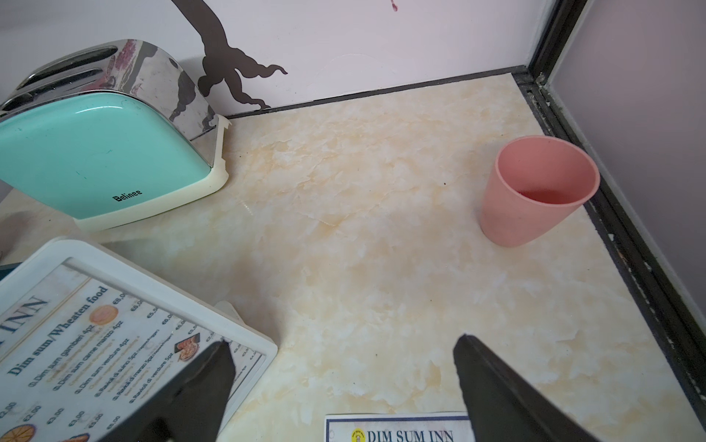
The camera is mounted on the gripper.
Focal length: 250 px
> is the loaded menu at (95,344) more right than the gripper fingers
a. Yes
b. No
b. No
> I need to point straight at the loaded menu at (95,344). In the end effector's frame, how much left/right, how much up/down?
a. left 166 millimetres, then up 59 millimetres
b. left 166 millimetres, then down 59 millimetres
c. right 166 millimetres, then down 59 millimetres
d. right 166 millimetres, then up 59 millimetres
b. left 166 millimetres, then down 59 millimetres
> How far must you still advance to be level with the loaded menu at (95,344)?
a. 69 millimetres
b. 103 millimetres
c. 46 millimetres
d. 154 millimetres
c. 46 millimetres
